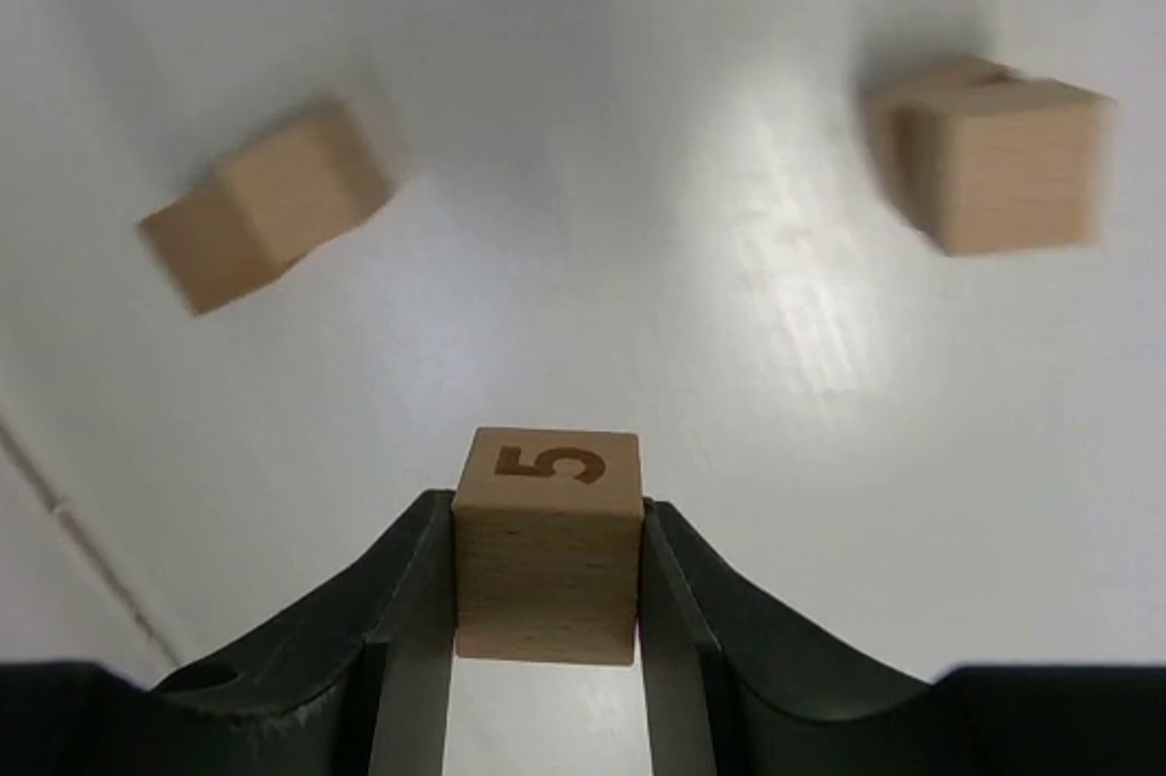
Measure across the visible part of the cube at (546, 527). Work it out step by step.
Real size ≈ 3.9 cm
Edge pixels: (541, 661), (551, 431)
Apparent size = √((551 − 541)² + (661 − 431)²) = 230 px
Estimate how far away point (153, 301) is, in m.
0.269
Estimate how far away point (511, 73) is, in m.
0.229
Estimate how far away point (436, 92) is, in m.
0.233
